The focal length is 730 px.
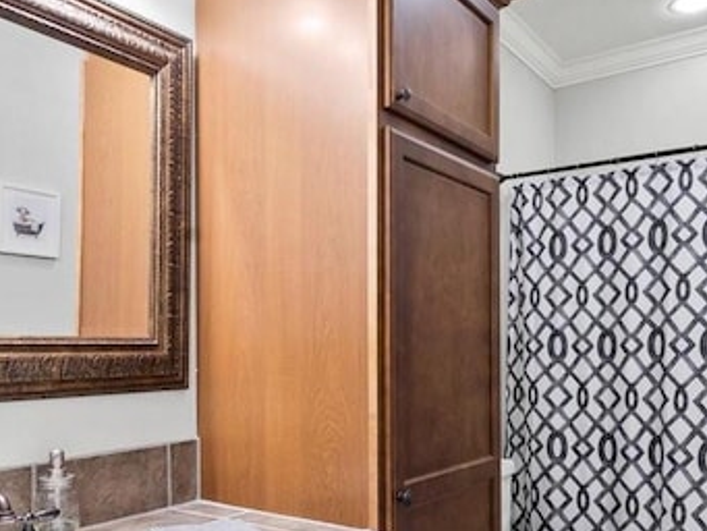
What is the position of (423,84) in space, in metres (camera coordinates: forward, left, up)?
(1.69, -0.15, 0.39)

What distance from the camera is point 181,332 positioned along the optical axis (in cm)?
170

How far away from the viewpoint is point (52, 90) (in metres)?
1.53

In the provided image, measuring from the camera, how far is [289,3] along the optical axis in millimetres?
1685

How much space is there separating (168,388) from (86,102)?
2.14 ft

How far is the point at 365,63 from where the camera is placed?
1.54m

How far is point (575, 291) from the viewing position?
303 centimetres

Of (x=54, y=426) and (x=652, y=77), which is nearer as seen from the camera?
(x=54, y=426)

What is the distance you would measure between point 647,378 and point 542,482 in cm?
59

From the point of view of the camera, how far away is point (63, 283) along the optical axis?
4.86 ft

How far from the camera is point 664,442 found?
2.77 meters

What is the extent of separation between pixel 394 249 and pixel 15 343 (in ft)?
2.52

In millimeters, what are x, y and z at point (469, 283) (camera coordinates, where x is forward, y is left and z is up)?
(1843, -284, -49)

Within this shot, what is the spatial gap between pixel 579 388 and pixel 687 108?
151cm

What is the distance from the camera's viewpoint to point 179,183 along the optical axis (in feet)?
5.70

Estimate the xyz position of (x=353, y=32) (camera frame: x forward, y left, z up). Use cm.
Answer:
(157, 0, 47)

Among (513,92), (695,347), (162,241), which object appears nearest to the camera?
(162,241)

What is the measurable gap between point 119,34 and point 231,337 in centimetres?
70

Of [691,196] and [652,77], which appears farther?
[652,77]

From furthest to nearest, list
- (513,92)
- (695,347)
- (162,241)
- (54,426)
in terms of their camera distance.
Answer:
1. (513,92)
2. (695,347)
3. (162,241)
4. (54,426)

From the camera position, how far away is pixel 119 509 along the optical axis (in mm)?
1510

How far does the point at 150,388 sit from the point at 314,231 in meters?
0.52

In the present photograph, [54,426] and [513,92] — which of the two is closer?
[54,426]
